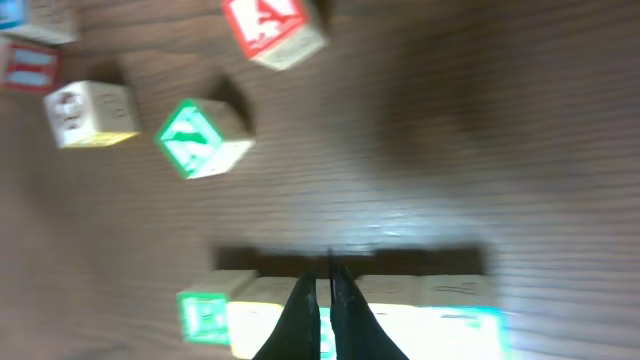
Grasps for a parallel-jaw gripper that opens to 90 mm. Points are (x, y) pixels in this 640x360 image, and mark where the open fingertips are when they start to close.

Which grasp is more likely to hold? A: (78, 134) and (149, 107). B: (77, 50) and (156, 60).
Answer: A

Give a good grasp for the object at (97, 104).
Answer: [[113, 77], [131, 145]]

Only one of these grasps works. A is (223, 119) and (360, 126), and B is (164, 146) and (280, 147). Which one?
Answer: B

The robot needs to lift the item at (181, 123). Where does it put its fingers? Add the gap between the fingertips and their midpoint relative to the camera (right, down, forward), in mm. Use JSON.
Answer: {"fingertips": [[180, 91], [263, 181]], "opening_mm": 70, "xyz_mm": [-52, -24, 176]}

